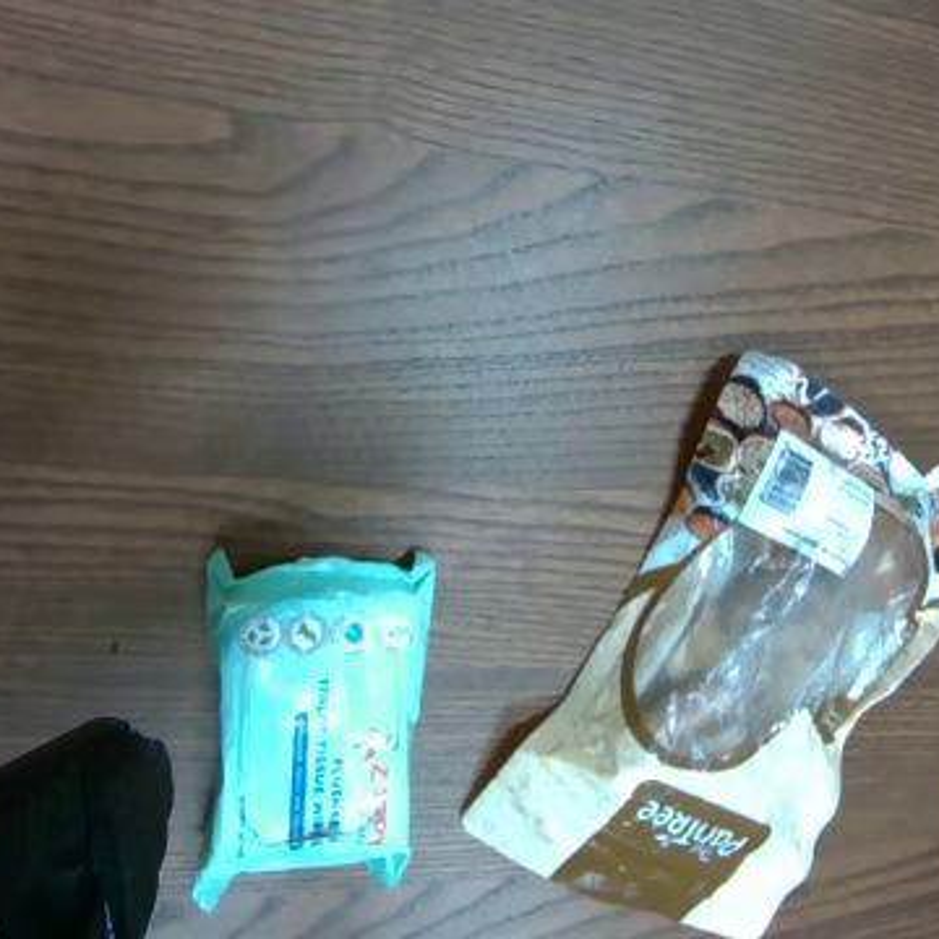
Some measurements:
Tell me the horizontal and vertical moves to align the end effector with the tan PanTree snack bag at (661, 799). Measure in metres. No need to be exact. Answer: right 0.04 metres, down 0.19 metres
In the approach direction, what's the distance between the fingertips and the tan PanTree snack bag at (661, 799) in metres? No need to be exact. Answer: 0.17 metres
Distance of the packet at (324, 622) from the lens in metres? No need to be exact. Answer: 0.29 metres
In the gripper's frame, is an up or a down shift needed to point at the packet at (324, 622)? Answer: down
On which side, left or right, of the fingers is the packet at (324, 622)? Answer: left
